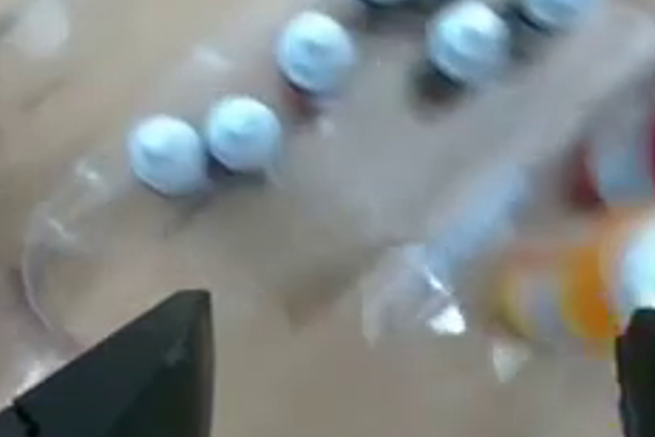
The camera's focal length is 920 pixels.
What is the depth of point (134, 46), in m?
0.28
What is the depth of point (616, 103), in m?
0.28
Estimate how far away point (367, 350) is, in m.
0.27
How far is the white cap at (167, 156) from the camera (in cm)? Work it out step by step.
Physical size ~ 2.0 cm
Edges: (167, 117), (167, 194)
Size in the image = 194 - 117 = 77 px
Depth = focal length * physical size / size in the image = 920 * 2.0 / 77 = 23.9 cm
